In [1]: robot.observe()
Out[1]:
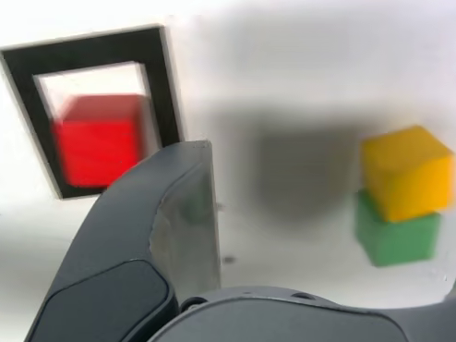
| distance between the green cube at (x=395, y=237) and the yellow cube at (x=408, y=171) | 2.1 inches |
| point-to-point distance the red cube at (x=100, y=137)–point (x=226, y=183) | 4.0 inches |
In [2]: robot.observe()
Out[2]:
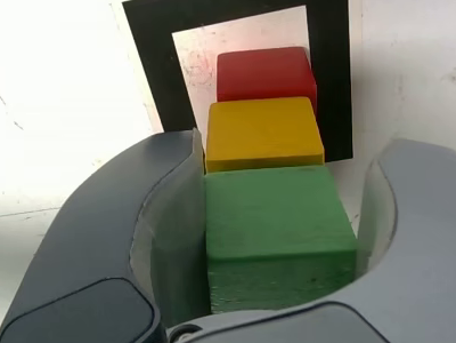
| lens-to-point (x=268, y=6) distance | 7.8 inches |
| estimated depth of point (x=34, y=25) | 8.0 inches |
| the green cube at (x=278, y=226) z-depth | 4.9 inches |
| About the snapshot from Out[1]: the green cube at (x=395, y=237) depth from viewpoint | 9.5 inches |
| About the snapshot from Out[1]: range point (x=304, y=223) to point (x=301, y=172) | 1.9 inches |
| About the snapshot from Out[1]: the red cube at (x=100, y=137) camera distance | 7.4 inches |
